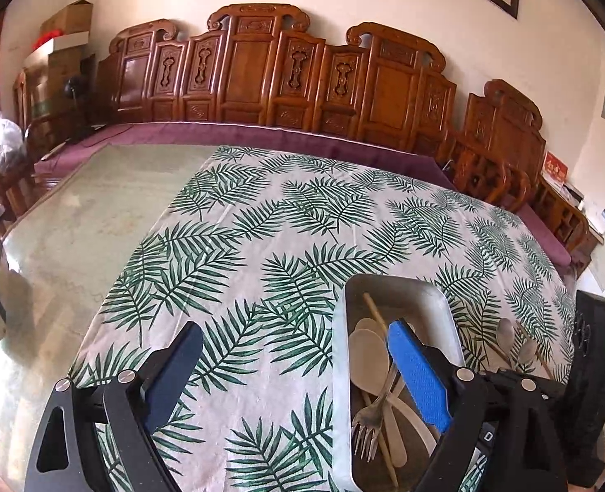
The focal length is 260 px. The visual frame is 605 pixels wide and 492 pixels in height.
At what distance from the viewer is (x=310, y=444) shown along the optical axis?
0.168m

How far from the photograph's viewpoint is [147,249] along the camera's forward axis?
301mm

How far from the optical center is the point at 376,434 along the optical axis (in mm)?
162

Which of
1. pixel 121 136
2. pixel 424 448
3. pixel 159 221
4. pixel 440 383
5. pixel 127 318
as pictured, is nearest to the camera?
pixel 440 383

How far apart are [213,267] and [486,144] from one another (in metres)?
1.503

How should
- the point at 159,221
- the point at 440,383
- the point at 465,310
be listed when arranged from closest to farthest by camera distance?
1. the point at 440,383
2. the point at 465,310
3. the point at 159,221

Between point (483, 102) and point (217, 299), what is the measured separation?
1.553 meters

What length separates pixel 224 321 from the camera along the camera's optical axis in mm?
248

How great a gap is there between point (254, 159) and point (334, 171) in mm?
182

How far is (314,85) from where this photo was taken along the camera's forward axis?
3.390 ft

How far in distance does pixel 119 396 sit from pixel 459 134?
4.429 ft

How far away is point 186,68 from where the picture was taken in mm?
989

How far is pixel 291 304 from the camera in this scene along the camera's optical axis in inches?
10.95

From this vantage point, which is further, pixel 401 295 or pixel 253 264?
pixel 253 264

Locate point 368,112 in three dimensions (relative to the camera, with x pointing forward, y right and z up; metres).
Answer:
(1.078, 0.319, 0.644)

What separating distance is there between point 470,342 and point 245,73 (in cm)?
132.2

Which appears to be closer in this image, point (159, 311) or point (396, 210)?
point (159, 311)

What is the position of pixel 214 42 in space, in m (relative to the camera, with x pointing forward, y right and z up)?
(0.925, -0.433, 1.039)

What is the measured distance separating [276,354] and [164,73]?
4.859ft

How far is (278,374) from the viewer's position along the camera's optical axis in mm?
215

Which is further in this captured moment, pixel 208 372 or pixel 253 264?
pixel 253 264

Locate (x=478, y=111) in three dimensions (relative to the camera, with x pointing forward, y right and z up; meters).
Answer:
(0.997, 0.965, 0.741)

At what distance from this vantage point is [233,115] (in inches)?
43.85
